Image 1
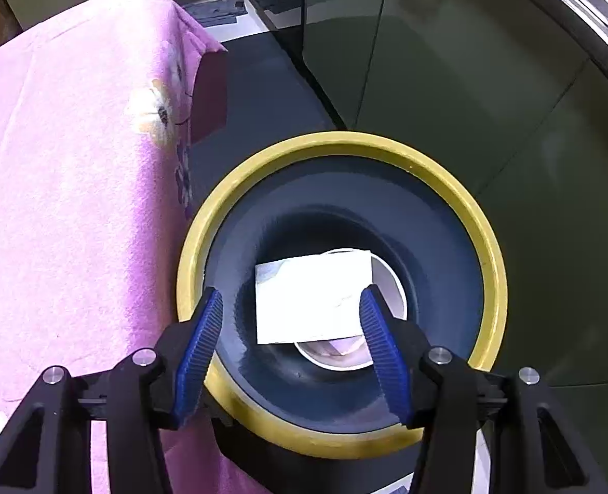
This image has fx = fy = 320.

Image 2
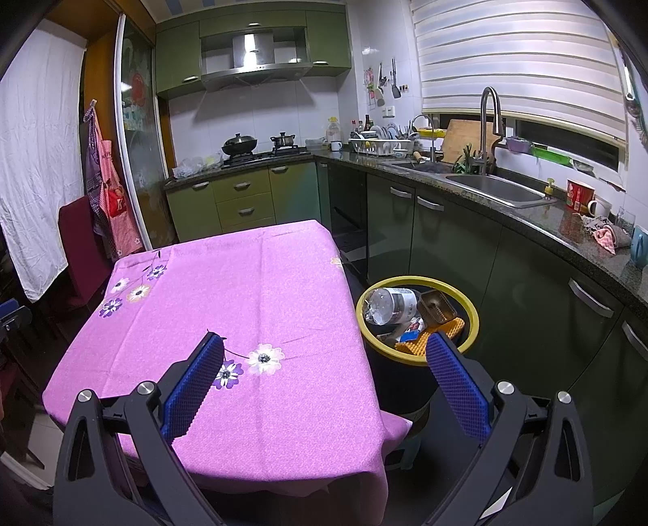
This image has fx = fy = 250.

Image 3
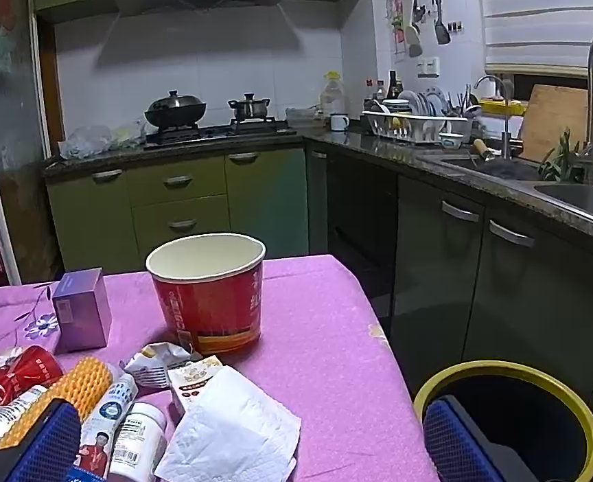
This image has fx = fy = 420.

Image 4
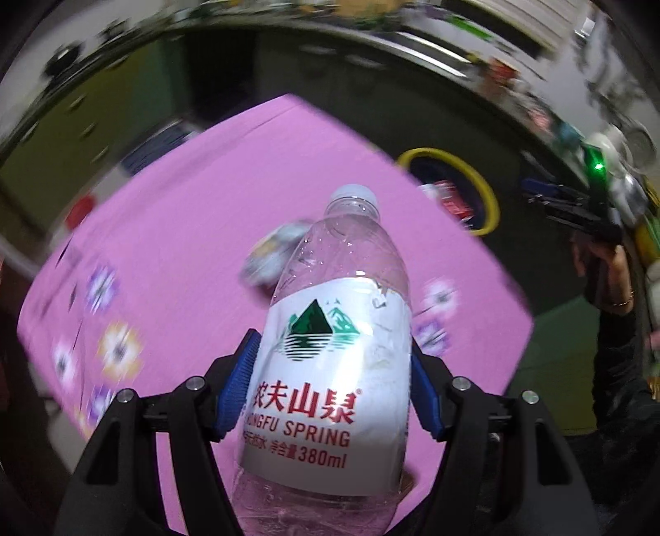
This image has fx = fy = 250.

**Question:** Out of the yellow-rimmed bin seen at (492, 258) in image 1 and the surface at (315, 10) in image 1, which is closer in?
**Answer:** yellow-rimmed bin seen at (492, 258) in image 1

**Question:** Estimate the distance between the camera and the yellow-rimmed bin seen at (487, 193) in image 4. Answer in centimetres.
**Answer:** 46.7

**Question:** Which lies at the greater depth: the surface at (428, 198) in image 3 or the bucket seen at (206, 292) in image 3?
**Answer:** surface at (428, 198) in image 3

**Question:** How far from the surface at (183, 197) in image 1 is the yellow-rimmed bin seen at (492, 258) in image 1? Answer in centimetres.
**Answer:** 24.7

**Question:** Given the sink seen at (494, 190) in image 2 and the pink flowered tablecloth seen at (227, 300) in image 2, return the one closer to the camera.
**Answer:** pink flowered tablecloth

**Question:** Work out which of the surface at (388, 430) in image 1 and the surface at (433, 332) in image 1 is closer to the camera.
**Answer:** surface at (388, 430) in image 1

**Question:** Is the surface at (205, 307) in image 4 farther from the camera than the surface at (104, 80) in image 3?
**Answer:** No.

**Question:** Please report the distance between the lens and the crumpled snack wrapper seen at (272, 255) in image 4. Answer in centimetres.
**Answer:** 23.5

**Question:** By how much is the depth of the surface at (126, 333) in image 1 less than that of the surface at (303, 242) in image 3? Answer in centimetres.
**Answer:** 207.1

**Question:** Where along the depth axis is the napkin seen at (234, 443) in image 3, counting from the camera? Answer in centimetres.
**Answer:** 27.9

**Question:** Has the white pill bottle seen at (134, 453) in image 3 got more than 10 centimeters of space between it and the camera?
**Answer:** Yes.

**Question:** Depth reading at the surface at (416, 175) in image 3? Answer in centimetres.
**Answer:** 114.7

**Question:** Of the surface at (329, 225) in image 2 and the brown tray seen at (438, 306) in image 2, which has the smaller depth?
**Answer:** brown tray seen at (438, 306) in image 2

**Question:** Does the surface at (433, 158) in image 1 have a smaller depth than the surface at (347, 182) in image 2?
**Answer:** Yes.

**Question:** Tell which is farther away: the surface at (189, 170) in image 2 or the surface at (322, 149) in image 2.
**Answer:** surface at (322, 149) in image 2

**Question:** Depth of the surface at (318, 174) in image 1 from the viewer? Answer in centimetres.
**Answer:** 25.7

